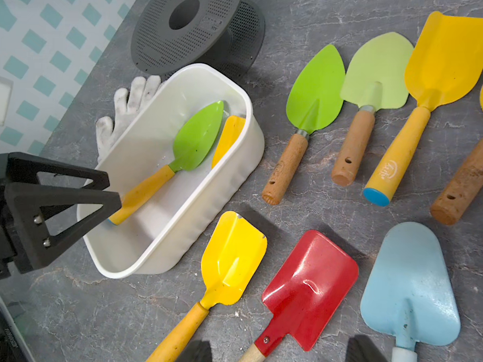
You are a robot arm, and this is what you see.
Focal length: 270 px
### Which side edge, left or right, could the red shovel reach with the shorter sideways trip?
right

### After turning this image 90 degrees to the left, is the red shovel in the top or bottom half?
top

